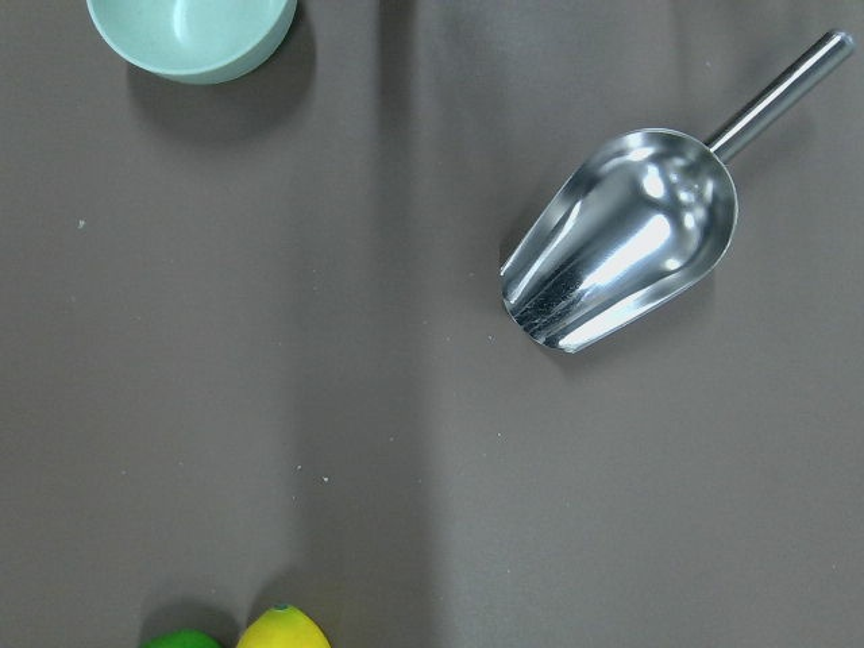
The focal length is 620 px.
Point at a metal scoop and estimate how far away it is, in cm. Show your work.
Location: (637, 226)
Opposite edges: (530, 333), (832, 31)
Span in pixels = sqrt((832 - 530)**2 + (333 - 31)**2) = 427 px
Physical span ~ 24.0 cm
Depth = focal length * physical span / span in pixels = 620 * 24.0 / 427 = 34.8 cm
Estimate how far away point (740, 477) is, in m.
0.391
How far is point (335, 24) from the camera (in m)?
0.428
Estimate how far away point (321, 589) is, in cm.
41.2
